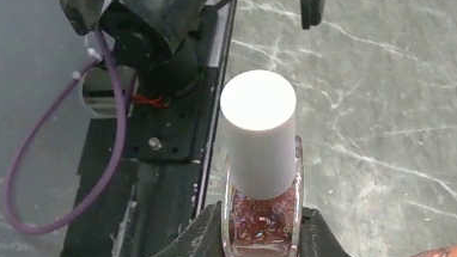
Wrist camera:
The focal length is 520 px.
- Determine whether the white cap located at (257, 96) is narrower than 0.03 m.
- yes
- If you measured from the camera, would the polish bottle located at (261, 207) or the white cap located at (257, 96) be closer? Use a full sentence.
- In the comparison between the polish bottle located at (261, 207) and the white cap located at (257, 96), the closer to the camera is the white cap.
